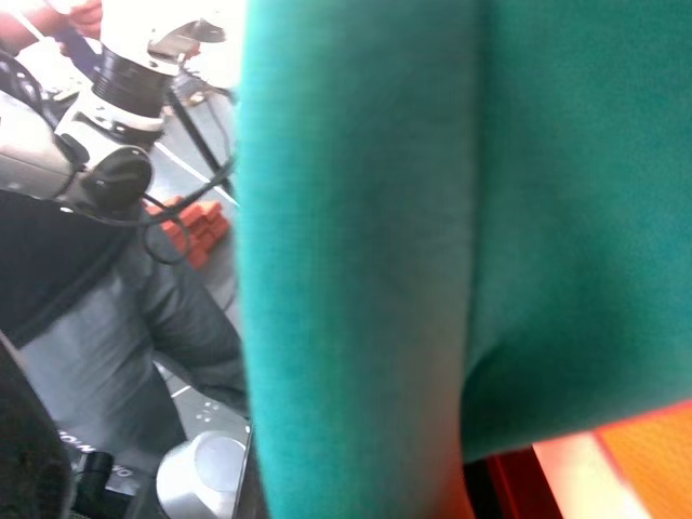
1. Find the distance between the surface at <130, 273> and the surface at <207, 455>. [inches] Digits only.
11.7
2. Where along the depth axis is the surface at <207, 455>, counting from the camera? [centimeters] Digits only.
47.2
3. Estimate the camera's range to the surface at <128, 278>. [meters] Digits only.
0.620
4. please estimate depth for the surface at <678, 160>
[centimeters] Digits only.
5.8
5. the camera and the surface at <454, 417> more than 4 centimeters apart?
Yes
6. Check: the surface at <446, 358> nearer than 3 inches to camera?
Yes
